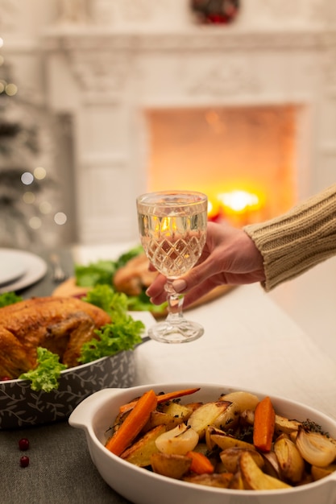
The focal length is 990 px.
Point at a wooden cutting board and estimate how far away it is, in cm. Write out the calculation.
Position in the image: (81, 291)
Endpoints: (54, 290), (233, 288)
Apparent size = sqrt((233 - 54)**2 + (290 - 288)**2) = 179 px
True size ~ 27.1 cm
Depth = focal length * true size / apparent size = 990 * 27.1 / 179 = 149.9 cm
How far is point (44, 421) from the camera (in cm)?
112.1
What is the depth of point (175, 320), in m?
1.160
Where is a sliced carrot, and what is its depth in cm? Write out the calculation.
Position in the image: (160, 398)
Endpoints: (119, 409), (199, 389)
Apparent size = sqrt((199 - 119)**2 + (409 - 389)**2) = 82 px
True size ~ 8.8 cm
Depth = focal length * true size / apparent size = 990 * 8.8 / 82 = 106.2 cm
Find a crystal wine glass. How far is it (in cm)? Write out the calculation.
Position in the image: (173, 250)
Endpoints: (172, 191), (175, 342)
Apparent size = sqrt((175 - 172)**2 + (342 - 191)**2) = 151 px
True size ~ 17.3 cm
Depth = focal length * true size / apparent size = 990 * 17.3 / 151 = 113.4 cm
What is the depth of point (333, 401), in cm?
116.0
